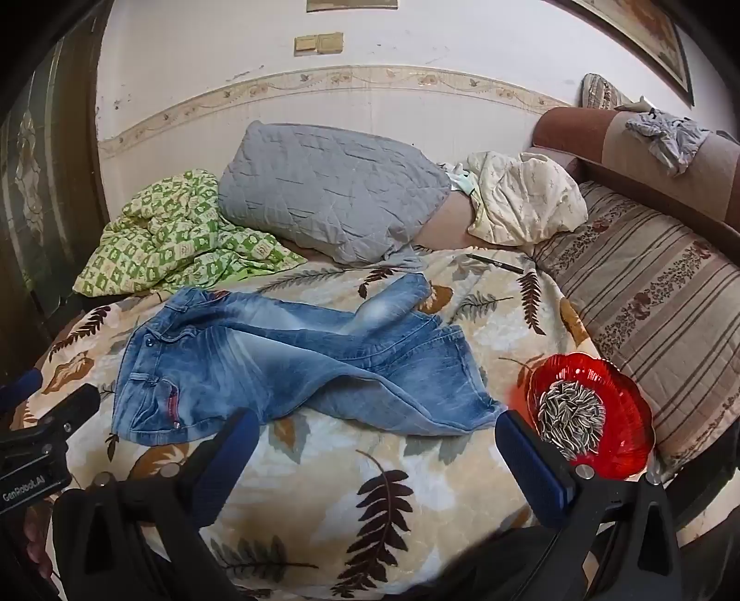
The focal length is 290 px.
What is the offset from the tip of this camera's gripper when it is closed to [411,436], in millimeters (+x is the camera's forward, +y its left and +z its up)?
(170, -40, -86)

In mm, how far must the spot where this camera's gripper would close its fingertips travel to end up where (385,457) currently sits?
182

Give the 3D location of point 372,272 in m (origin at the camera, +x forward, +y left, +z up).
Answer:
(0.615, 0.004, 0.117)

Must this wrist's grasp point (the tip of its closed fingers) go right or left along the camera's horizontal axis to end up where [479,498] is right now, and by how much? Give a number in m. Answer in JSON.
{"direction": "right", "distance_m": 0.107}

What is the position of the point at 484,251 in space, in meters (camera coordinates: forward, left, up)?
(0.727, -0.301, 0.206)

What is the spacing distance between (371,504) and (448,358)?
0.677ft

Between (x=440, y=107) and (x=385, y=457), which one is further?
(x=440, y=107)

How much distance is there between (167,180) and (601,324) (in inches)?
46.91

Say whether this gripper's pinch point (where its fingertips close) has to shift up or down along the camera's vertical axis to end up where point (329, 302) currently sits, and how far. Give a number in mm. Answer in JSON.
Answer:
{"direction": "up", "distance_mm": 82}

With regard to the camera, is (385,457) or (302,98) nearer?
(385,457)

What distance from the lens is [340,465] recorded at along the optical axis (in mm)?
272

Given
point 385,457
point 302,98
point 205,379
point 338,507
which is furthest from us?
point 302,98

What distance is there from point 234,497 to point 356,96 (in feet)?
3.60

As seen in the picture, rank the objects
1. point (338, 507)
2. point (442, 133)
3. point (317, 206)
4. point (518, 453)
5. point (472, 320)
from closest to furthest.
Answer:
point (518, 453) → point (338, 507) → point (472, 320) → point (317, 206) → point (442, 133)

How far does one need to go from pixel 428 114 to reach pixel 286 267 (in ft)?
2.42

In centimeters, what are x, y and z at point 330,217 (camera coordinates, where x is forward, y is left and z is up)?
(59.1, 9.6, 24.0)

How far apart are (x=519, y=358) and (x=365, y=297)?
29.9cm

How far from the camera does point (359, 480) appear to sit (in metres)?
0.26

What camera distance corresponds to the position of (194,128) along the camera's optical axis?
733mm

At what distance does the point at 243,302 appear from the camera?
17.30 inches

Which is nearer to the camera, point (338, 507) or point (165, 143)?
point (338, 507)

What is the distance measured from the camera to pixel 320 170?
612 mm

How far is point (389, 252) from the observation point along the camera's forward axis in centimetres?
63.9

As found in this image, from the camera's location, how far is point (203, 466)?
0.07 meters

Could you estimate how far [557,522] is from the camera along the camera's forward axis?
0.06 m

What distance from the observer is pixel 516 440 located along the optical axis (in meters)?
0.09

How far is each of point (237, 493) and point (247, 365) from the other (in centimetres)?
15.7
